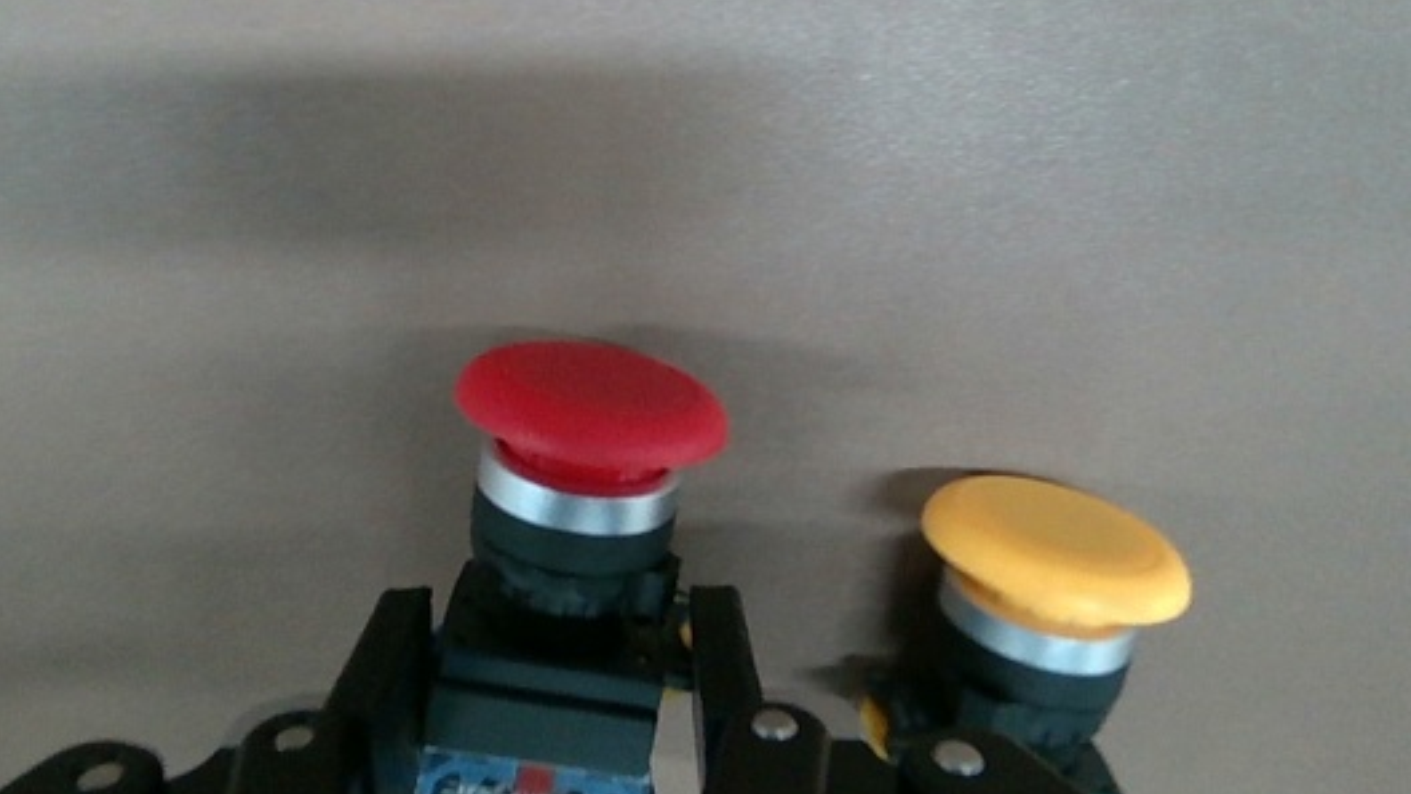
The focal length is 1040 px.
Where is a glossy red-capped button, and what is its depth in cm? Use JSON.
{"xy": [599, 421], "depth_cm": 13.9}
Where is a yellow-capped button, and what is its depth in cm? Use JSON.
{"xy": [1051, 557], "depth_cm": 15.0}
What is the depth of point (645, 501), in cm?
14.0
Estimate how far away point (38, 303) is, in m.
0.172
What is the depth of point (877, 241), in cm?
16.8
